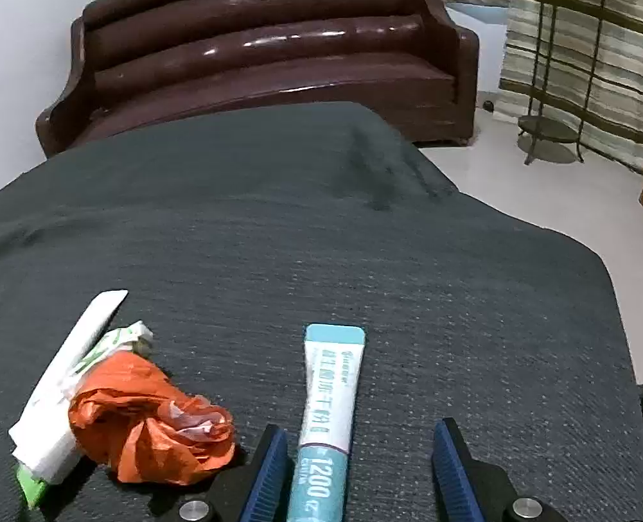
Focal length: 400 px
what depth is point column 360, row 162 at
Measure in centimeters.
approx. 33.9 cm

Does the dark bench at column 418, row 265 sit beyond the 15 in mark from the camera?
no

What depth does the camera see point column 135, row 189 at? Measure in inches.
approx. 13.1 in

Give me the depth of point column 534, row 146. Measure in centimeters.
approx. 144.7 cm

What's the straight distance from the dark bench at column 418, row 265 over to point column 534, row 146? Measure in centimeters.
approx. 159.2 cm

